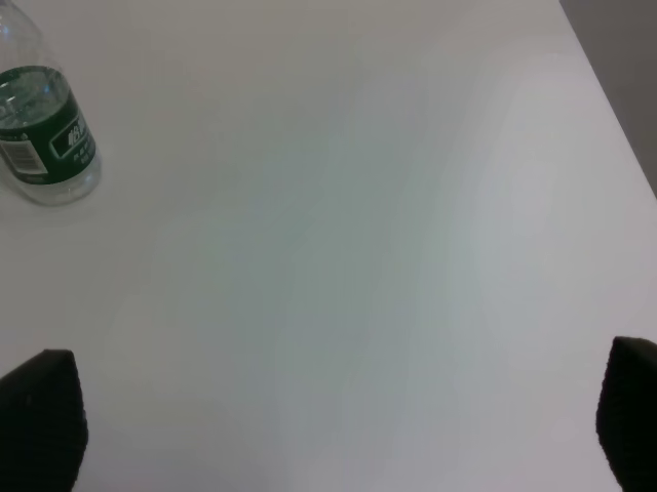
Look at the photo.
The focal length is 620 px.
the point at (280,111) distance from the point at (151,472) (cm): 29.0
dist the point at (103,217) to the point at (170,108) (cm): 11.9
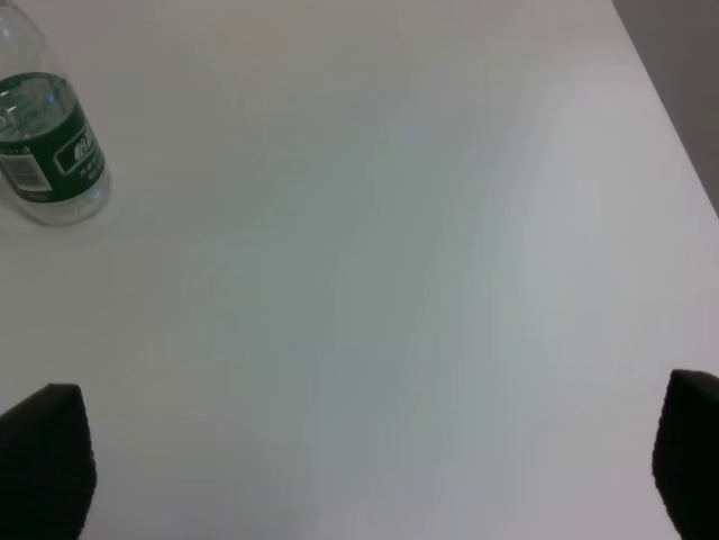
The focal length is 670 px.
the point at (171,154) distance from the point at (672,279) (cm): 33.8
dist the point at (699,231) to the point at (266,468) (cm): 30.5
